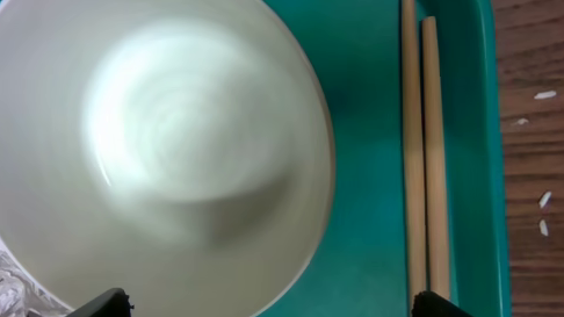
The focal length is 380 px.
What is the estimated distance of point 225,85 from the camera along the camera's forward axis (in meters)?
0.138

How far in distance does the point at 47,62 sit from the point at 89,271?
0.073m

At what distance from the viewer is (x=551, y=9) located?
13.2cm

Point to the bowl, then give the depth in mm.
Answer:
(151, 139), 149 mm

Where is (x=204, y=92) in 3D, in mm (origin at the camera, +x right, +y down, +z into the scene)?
(-29, -25, 141)

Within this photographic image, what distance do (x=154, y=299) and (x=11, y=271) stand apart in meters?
0.052

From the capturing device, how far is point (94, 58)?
12.9cm

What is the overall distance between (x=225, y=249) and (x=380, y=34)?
0.098 metres

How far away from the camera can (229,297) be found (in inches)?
4.91

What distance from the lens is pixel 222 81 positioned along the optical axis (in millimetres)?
138

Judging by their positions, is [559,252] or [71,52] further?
[559,252]

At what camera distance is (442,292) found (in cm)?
15.3

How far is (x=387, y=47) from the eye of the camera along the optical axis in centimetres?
14.0

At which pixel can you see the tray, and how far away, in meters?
[366, 232], 0.155 meters

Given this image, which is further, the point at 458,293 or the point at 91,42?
the point at 458,293

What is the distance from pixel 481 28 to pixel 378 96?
3.9cm

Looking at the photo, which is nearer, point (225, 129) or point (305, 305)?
point (225, 129)

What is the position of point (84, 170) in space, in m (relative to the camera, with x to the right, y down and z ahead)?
(-0.077, 0.005, 0.143)

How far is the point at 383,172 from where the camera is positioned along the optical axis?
0.491 feet
